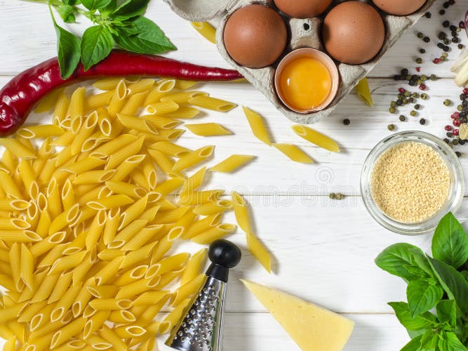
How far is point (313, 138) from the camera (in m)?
0.645
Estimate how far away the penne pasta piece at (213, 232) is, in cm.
64.5
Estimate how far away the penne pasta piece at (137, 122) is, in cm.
63.4
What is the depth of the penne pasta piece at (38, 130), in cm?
63.8
